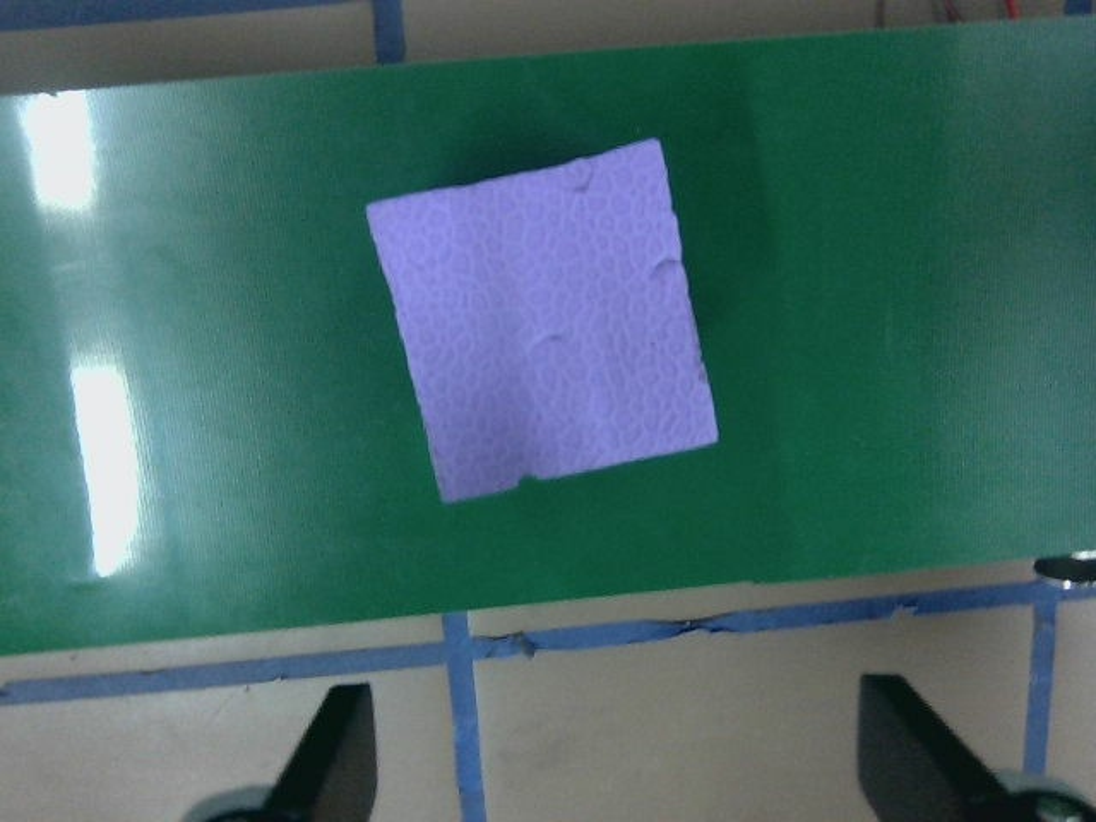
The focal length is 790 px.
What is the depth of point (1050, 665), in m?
0.34
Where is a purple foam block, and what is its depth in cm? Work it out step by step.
Location: (538, 283)
Edges: (512, 175), (580, 472)
Apparent size = √((580 − 512)² + (472 − 175)²) = 305 px
Real size ≈ 7.0 cm
Distance from the camera = focal length × real size ÷ apparent size = 790 × 7.0 ÷ 305 = 18.1 cm
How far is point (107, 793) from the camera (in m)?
0.33
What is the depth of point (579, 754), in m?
0.34
